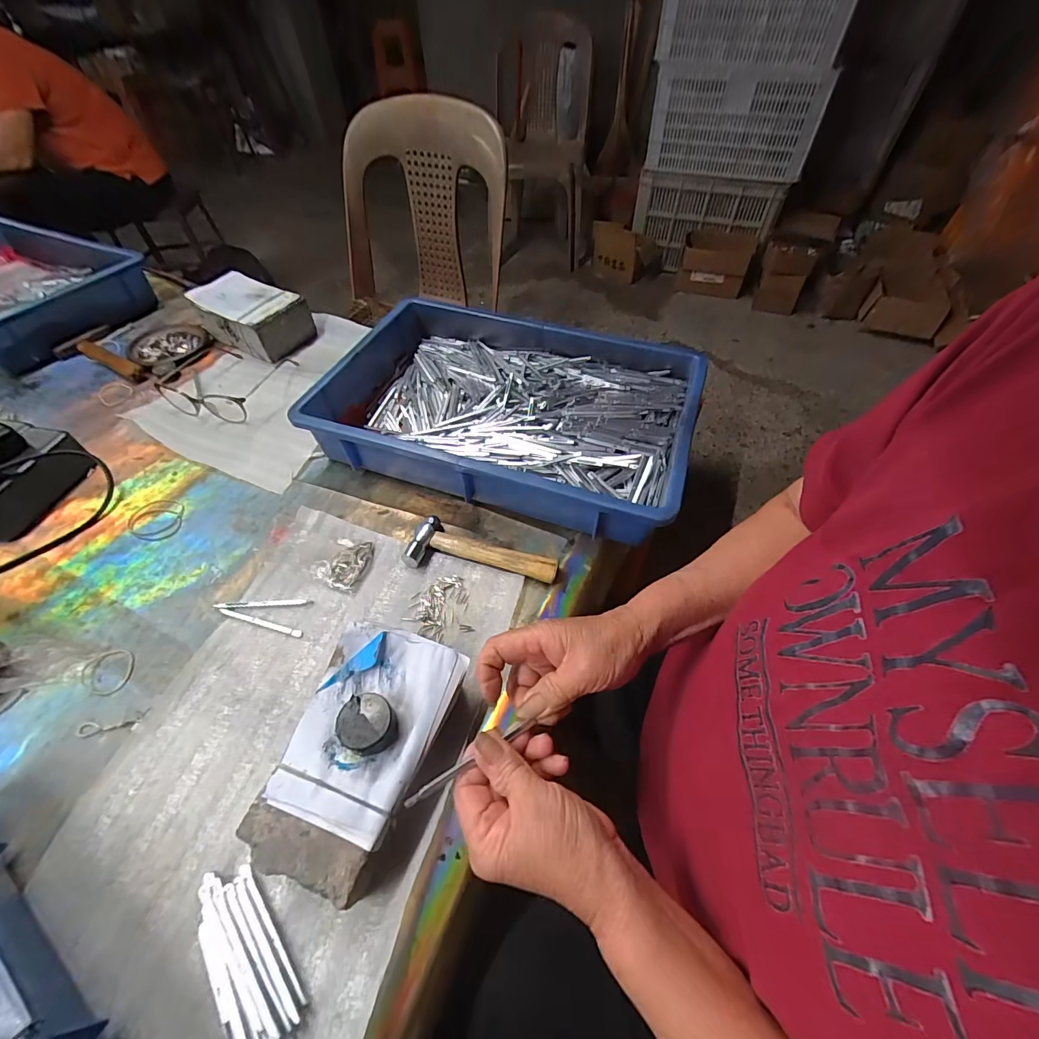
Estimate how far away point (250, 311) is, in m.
0.665
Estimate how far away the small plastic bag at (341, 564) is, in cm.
46.0
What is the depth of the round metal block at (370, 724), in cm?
32.0
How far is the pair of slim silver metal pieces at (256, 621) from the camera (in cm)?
43.4
